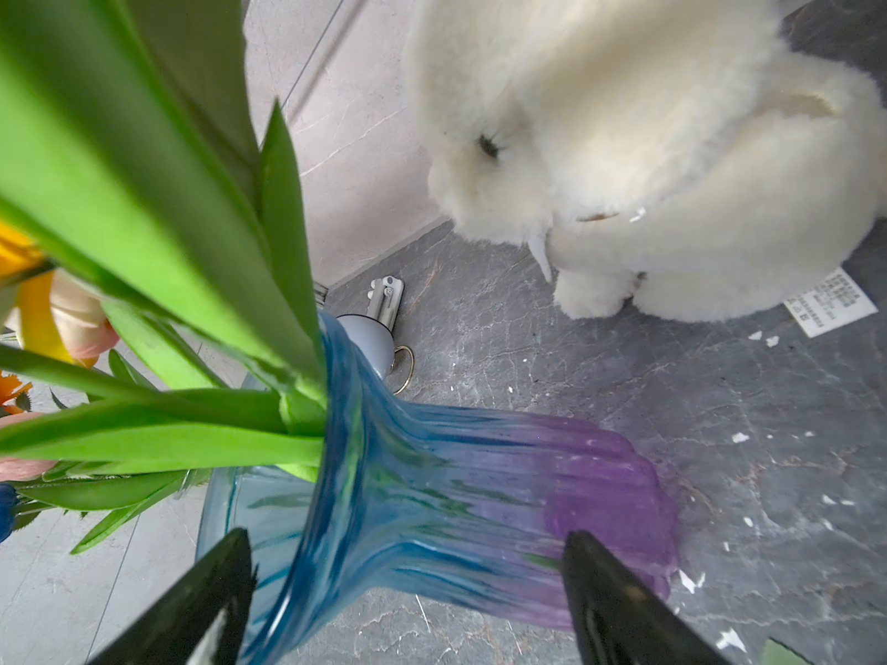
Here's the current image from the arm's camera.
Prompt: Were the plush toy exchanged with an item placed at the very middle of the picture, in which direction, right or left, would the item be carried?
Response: right

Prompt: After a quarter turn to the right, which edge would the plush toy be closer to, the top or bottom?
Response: bottom

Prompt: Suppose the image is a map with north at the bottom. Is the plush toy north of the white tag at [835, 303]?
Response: no

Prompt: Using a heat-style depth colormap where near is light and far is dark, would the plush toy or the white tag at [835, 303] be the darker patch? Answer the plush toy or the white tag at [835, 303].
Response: the white tag

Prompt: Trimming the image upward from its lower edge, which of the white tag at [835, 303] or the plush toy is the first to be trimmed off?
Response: the white tag

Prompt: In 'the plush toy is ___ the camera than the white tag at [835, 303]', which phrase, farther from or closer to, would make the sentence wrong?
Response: farther from

